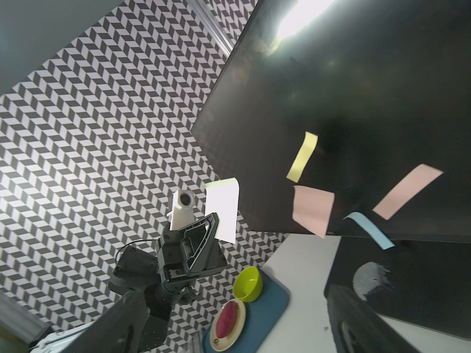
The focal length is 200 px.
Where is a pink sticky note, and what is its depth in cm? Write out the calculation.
Position in the image: (424, 174)
Endpoints: (377, 214), (432, 167)
Apparent size = √((432 − 377)² + (214 − 167)²) = 72 px
Physical size ≈ 8.1 cm
Depth = focal length × physical size / apparent size = 200 × 8.1 / 72 = 22.5 cm
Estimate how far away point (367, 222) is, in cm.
28.7
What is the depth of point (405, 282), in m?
0.391
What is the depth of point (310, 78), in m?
0.245
